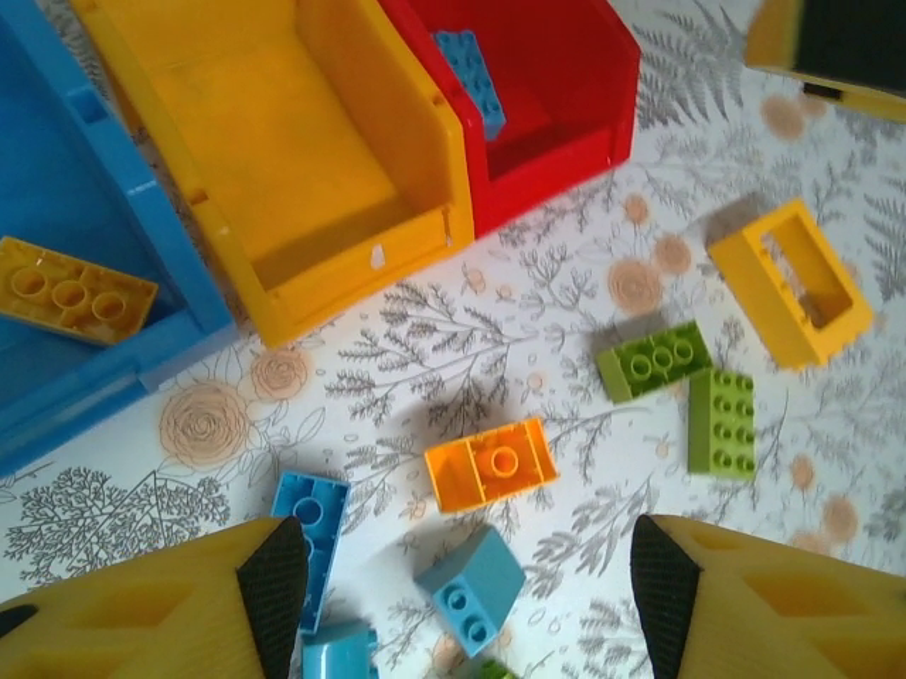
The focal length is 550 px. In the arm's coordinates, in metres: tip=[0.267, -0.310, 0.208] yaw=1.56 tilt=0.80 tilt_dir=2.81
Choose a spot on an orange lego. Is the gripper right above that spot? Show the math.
Orange lego: pixel (476, 470)
Spot straight below the gripper: (347, 521)
Offset right in the picture ≈ 0.053 m
Offset up in the picture ≈ 0.022 m
Picture right, in the arm's axes = (cos(yaw), sin(yaw)) = (cos(1.56), sin(1.56)) = (0.011, 1.000)
Picture up, in the arm's axes = (-sin(yaw), cos(yaw)) = (-1.000, 0.011)
Move = offset right × picture right + offset up × picture up = 0.053 × (0.011, 1.000) + 0.022 × (-1.000, 0.011) = (-0.021, 0.053) m
New position = tip + move = (0.267, -0.310) + (-0.021, 0.053) = (0.246, -0.257) m
Distance to move = √((-0.021)² + 0.053²) = 0.057 m
Lined up (within 0.02 m)? 0.057 ≥ 0.02, so no
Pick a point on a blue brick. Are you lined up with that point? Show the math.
Blue brick: pixel (460, 50)
Spot straight below the gripper: (347, 521)
Offset right in the picture ≈ 0.051 m
Offset up in the picture ≈ 0.268 m
Picture right, in the arm's axes = (cos(yaw), sin(yaw)) = (cos(1.56), sin(1.56)) = (0.011, 1.000)
Picture up, in the arm's axes = (-sin(yaw), cos(yaw)) = (-1.000, 0.011)
Move = offset right × picture right + offset up × picture up = 0.051 × (0.011, 1.000) + 0.268 × (-1.000, 0.011) = (-0.267, 0.054) m
New position = tip + move = (0.267, -0.310) + (-0.267, 0.054) = (0.000, -0.256) m
Distance to move = √((-0.267)² + 0.054²) = 0.272 m
Lined up (within 0.02 m)? 0.272 ≥ 0.02, so no
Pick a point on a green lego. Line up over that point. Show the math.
Green lego: pixel (640, 367)
Spot straight below the gripper: (347, 521)
Offset right in the picture ≈ 0.162 m
Offset up in the picture ≈ 0.083 m
Picture right, in the arm's axes = (cos(yaw), sin(yaw)) = (cos(1.56), sin(1.56)) = (0.011, 1.000)
Picture up, in the arm's axes = (-sin(yaw), cos(yaw)) = (-1.000, 0.011)
Move = offset right × picture right + offset up × picture up = 0.162 × (0.011, 1.000) + 0.083 × (-1.000, 0.011) = (-0.081, 0.163) m
New position = tip + move = (0.267, -0.310) + (-0.081, 0.163) = (0.186, -0.147) m
Distance to move = √((-0.081)² + 0.163²) = 0.182 m
Lined up to begin with (within 0.02 m)? 0.182 ≥ 0.02, so no
